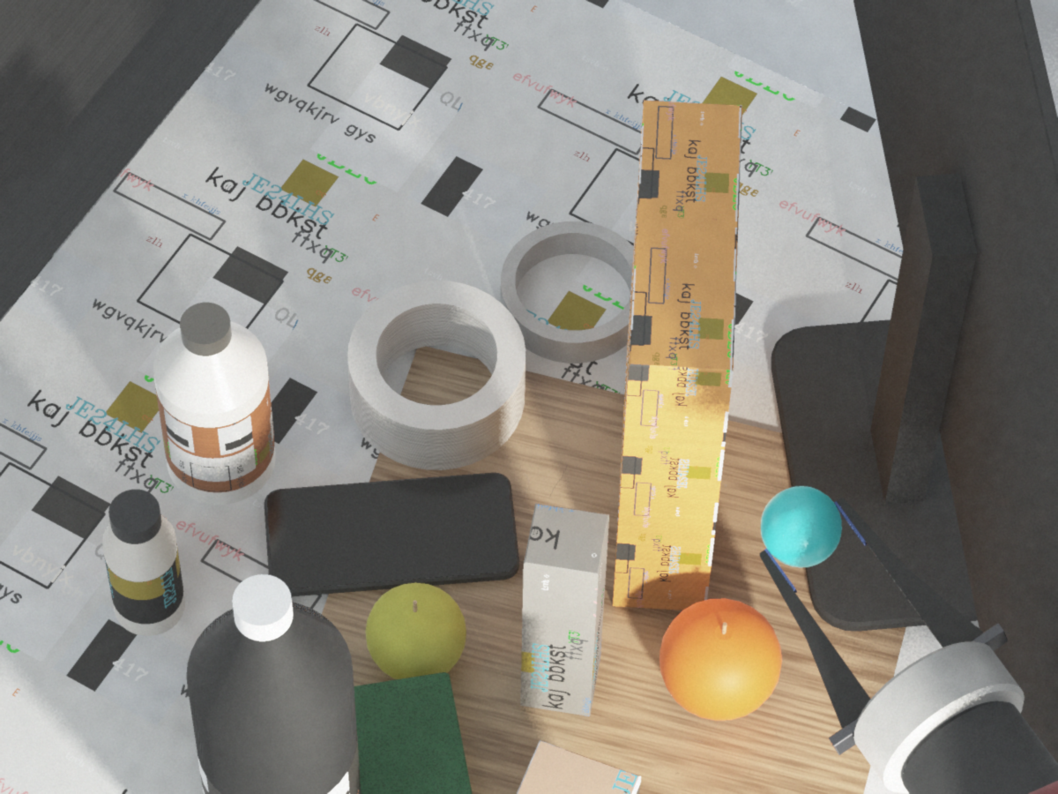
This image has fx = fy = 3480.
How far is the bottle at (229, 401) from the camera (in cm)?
208.2
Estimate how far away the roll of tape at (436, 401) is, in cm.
222.8
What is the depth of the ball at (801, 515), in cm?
182.7
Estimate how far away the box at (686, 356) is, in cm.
190.4
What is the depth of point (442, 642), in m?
2.063
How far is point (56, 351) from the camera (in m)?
2.228
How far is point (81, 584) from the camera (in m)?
2.137
